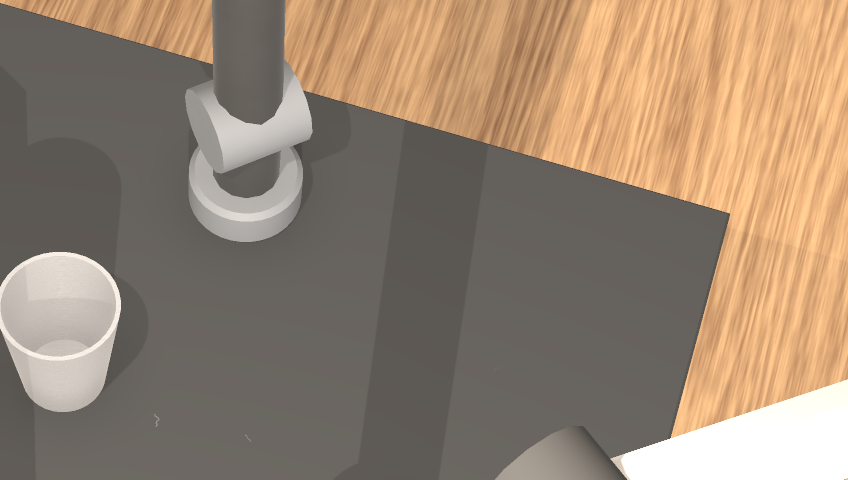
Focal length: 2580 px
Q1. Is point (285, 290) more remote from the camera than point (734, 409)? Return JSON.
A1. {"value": false}

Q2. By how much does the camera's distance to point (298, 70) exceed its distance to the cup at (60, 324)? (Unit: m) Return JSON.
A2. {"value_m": 1.14}

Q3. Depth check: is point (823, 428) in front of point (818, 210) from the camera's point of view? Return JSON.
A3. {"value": true}

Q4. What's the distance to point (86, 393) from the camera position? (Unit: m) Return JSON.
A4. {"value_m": 1.66}

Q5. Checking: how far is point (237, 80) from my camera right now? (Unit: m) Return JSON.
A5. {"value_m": 1.62}

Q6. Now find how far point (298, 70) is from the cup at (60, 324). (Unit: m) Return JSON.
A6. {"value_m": 1.17}

